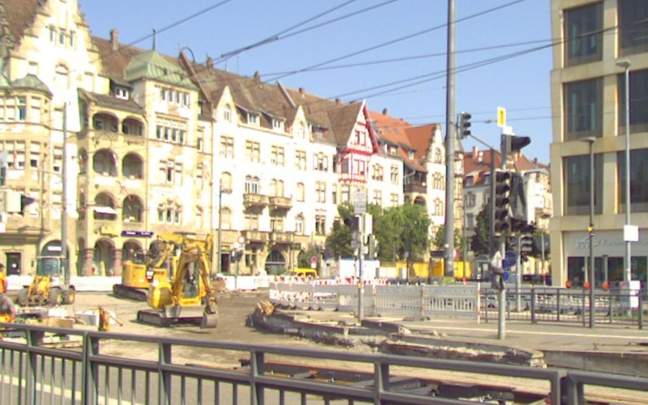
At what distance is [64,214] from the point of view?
6029 centimetres

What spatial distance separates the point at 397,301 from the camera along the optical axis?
22.5 meters

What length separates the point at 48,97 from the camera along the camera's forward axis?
59771 millimetres

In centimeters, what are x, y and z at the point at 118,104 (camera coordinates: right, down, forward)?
(-1752, -802, 6333)

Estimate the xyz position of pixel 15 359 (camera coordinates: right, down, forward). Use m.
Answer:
(-5.01, 2.48, 11.85)

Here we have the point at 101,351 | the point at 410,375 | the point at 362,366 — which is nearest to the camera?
the point at 410,375

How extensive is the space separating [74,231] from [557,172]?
131ft

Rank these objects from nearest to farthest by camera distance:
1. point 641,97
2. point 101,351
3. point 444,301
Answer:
point 101,351 < point 444,301 < point 641,97

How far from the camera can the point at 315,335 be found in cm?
2078

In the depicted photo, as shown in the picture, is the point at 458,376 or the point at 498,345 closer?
the point at 458,376

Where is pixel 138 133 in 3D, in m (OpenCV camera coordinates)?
(-16.39, -5.85, 65.42)

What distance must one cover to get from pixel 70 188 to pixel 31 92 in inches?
312

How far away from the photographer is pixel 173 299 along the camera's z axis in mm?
26799

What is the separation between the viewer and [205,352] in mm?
18178

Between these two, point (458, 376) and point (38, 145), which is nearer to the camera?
point (458, 376)

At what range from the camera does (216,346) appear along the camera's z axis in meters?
19.6

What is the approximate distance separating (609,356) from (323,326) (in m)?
9.20

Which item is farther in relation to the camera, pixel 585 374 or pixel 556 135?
pixel 556 135

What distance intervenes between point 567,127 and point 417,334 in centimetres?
2342

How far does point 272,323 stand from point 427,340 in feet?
27.7

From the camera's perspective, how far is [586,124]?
36915mm

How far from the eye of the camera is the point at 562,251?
37.0 meters

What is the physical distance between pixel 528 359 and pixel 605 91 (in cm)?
2554
